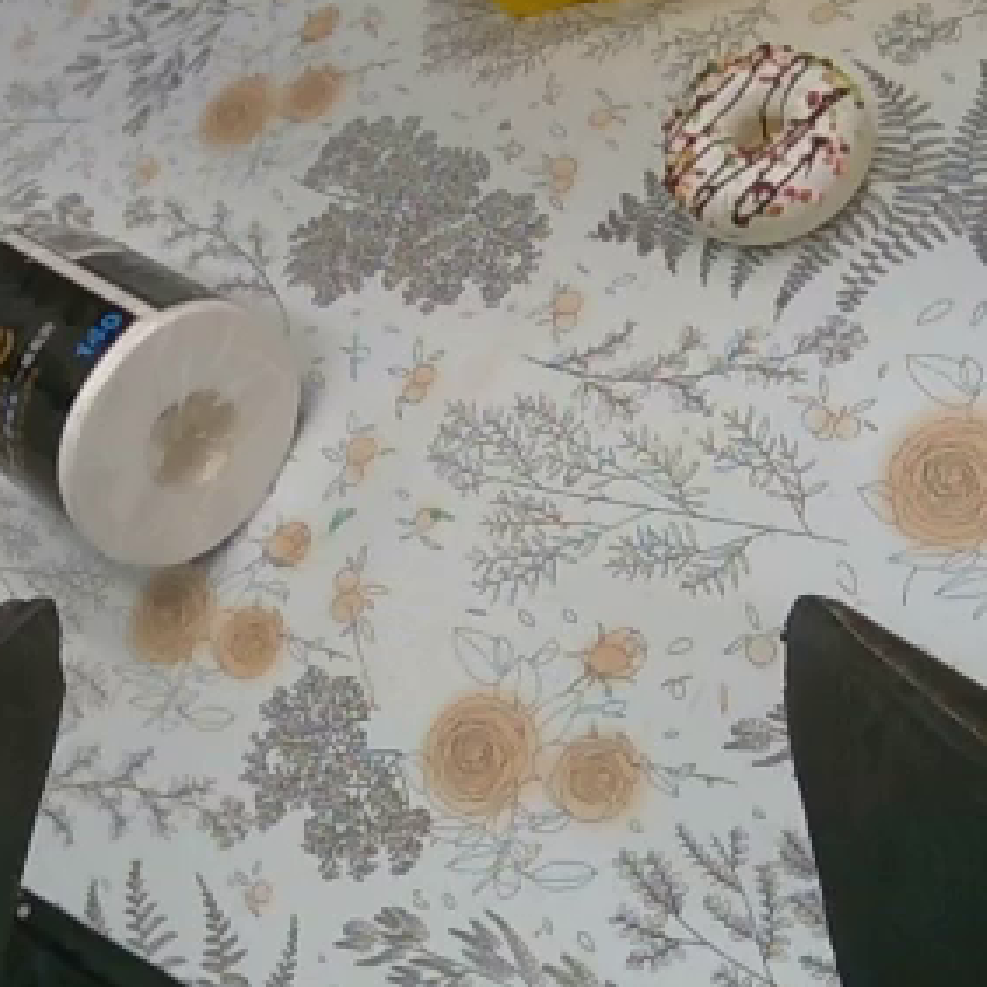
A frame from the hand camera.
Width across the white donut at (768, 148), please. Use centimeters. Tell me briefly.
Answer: In reality, the white donut at (768, 148) is 6.7 centimeters wide.
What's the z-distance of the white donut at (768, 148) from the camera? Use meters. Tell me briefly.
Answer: In camera coordinates, the white donut at (768, 148) has a depth of 0.449 meters.
